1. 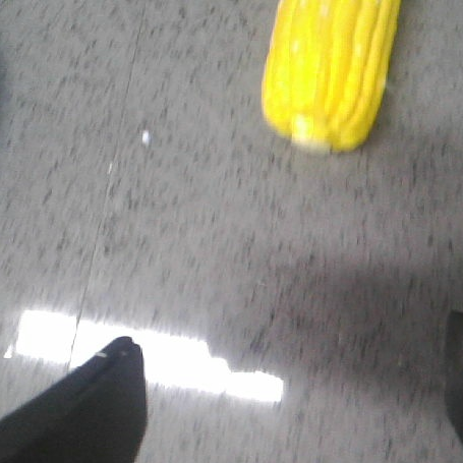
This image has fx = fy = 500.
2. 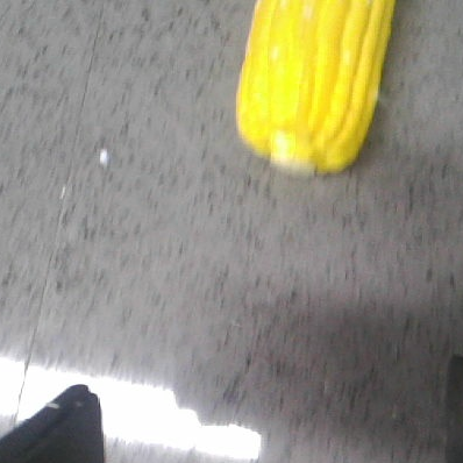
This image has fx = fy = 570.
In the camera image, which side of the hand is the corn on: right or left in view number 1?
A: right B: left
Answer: A
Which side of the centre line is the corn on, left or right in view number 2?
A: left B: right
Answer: B
